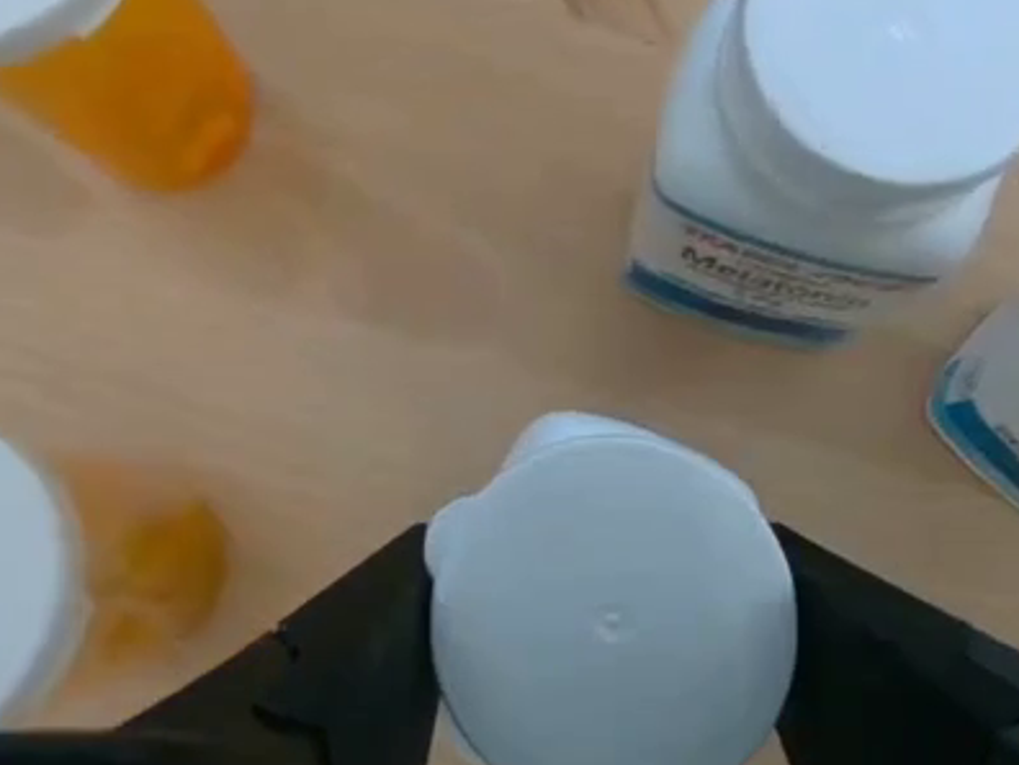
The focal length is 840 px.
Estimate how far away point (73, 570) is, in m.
0.111
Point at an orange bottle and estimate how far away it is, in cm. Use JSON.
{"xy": [78, 21], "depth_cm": 12.5}
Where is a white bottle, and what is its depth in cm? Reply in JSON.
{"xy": [873, 73], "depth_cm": 9.8}
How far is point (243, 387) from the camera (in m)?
0.179
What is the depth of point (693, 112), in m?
0.111
